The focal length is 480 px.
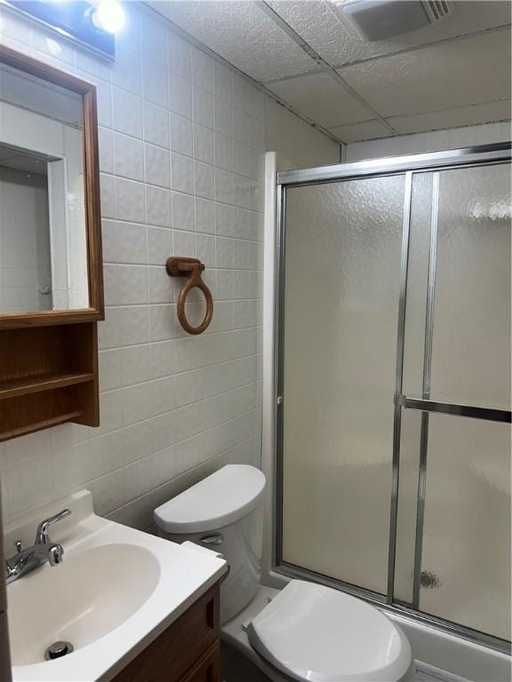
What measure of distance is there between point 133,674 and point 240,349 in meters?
1.25

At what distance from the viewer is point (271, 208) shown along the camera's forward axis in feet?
7.01

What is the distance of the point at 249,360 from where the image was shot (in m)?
2.10

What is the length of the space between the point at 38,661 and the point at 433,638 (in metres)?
1.50

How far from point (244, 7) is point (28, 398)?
1238 millimetres

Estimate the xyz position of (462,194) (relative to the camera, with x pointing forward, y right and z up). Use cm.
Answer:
(172, 73, 52)

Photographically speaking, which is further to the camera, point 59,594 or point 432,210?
point 432,210

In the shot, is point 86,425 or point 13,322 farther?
point 86,425

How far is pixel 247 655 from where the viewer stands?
153cm

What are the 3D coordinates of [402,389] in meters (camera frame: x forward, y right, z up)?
(1.90, 0.57, -0.19)

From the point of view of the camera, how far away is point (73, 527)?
130cm

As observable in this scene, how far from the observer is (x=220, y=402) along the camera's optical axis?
74.8 inches

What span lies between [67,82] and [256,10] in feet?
2.09

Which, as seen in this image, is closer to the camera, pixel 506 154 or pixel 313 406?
pixel 506 154

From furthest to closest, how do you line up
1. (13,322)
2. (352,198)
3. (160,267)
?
(352,198)
(160,267)
(13,322)

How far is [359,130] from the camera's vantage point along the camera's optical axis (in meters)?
2.53

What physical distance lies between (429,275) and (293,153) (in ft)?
3.08

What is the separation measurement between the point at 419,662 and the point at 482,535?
58 centimetres

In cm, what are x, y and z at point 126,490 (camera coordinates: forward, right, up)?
(149, -40, -46)

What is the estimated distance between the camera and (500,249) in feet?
5.50

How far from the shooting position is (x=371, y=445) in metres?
2.02

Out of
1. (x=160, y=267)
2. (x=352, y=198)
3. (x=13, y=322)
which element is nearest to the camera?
(x=13, y=322)

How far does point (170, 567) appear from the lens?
115 centimetres
